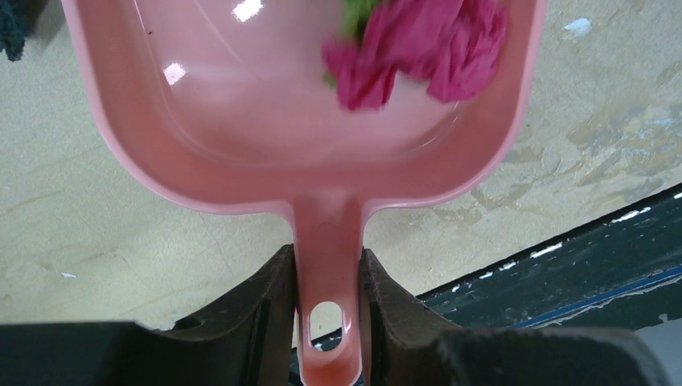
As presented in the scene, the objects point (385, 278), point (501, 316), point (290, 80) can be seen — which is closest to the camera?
point (385, 278)

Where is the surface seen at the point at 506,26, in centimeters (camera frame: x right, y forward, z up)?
(5.6, 12.1, 6.0)

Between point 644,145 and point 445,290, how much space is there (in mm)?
129

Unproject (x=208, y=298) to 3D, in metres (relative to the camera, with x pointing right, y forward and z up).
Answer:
(-0.090, 0.225, -0.067)

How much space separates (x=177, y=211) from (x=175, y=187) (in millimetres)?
74

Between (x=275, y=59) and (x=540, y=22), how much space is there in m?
0.10

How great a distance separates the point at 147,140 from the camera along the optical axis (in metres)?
0.12

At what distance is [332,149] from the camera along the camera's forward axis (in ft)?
0.50

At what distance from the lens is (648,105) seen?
15.1 cm

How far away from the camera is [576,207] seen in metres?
0.18

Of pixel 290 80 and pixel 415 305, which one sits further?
pixel 290 80

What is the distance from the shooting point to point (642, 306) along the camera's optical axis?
224 millimetres

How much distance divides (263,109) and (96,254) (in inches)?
5.65

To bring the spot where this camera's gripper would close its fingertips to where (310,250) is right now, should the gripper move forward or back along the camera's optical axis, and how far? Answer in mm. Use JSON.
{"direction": "back", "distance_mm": 21}

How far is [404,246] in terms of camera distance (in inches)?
7.87

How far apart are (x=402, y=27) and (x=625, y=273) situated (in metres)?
0.21

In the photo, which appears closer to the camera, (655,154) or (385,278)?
(385,278)

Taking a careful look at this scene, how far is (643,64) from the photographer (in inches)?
5.54

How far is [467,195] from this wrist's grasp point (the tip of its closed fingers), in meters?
0.08

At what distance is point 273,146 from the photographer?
15.1 centimetres

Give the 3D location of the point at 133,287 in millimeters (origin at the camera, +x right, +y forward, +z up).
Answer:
(-135, 218, -58)

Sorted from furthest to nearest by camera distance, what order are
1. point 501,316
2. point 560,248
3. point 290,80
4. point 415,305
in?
point 501,316
point 560,248
point 290,80
point 415,305

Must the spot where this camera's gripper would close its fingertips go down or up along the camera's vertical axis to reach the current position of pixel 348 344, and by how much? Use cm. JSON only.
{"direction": "down", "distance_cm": 3.5}

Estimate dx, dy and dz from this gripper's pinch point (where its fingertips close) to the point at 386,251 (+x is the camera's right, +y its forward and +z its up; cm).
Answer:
(3.1, 5.4, -0.8)

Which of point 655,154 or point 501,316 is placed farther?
point 501,316

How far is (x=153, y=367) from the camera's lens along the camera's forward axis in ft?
0.12

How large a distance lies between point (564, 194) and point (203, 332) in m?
0.18
